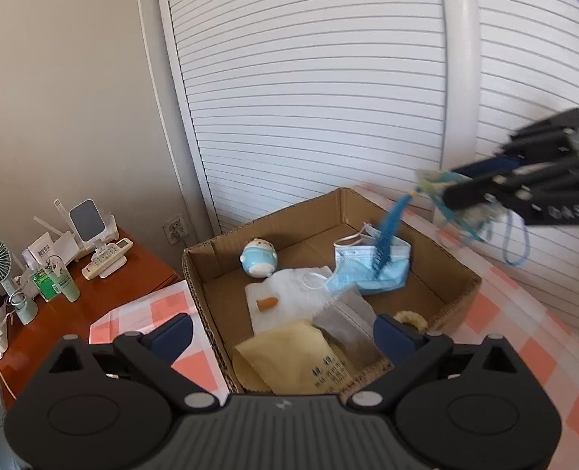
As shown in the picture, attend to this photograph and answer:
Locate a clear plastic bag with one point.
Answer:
[344,320]

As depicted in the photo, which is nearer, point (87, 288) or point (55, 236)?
point (87, 288)

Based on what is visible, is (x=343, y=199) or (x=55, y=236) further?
(x=55, y=236)

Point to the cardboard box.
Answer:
(458, 293)

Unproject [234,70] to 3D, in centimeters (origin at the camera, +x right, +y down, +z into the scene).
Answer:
(-12.9, -39.7, 59.7)

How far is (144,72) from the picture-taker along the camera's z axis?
26.63 inches

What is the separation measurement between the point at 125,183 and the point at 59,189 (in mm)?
219

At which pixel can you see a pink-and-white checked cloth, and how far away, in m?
(516, 324), 0.259 m

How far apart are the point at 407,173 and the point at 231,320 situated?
0.39 metres

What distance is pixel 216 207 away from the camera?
983mm

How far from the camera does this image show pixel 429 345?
0.279 ft

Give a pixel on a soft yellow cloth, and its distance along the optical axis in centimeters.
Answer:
(286, 359), 25.0 centimeters

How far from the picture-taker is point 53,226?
601 mm

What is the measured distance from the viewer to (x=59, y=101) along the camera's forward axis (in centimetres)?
51.0

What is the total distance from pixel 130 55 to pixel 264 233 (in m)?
0.72

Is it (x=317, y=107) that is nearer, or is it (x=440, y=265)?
(x=440, y=265)

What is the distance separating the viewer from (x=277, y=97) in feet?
1.88

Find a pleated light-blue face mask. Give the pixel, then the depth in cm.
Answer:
(393,272), 30.6 cm

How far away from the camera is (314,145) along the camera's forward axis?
588mm

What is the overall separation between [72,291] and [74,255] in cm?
13.4

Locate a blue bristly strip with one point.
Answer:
(388, 236)

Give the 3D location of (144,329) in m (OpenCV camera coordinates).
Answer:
(-0.194, 0.124, 0.331)

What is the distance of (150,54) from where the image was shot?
65.7 cm
